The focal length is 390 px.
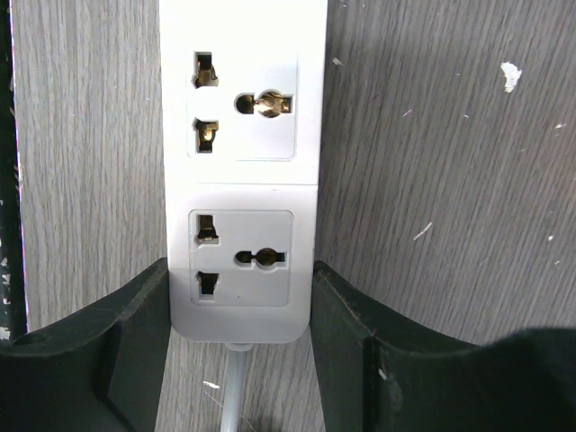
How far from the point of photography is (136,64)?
0.147m

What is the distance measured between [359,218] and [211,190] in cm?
7.0

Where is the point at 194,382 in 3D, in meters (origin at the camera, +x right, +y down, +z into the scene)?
(-0.047, 0.084, 0.191)

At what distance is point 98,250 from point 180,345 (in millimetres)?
60

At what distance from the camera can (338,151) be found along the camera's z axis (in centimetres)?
15.8

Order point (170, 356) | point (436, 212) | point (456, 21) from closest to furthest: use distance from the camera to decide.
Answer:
point (456, 21) < point (436, 212) < point (170, 356)

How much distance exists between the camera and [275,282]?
130 millimetres

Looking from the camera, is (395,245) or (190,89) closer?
(190,89)

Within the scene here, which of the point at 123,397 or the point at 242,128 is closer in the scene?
the point at 123,397

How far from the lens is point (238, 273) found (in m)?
0.128

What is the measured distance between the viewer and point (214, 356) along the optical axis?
186 millimetres

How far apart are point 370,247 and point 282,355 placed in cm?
6.8

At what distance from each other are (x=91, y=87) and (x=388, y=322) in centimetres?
14.0

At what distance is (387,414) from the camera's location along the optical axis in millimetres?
66

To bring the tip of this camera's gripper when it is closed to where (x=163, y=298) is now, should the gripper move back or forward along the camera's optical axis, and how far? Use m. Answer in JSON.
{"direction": "back", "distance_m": 0.027}

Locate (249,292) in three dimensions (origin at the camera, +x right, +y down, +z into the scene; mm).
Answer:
(-13, 26, 130)

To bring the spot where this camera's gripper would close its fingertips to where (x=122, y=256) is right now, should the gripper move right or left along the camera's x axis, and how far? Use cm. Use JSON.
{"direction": "left", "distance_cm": 5.7}

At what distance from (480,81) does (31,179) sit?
0.609ft

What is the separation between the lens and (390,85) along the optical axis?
0.494 ft

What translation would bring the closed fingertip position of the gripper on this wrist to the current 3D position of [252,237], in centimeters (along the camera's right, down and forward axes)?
(0.7, -1.3, -2.2)

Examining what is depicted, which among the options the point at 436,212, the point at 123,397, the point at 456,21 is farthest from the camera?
the point at 436,212

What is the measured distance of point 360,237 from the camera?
0.169 m

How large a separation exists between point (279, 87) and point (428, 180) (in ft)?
0.255

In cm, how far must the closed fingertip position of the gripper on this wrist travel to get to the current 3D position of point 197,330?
2.8

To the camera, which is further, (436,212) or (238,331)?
(436,212)

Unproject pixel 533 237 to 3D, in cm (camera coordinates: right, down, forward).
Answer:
(9.9, 0.9, 16.9)

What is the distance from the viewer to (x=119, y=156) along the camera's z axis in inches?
6.18
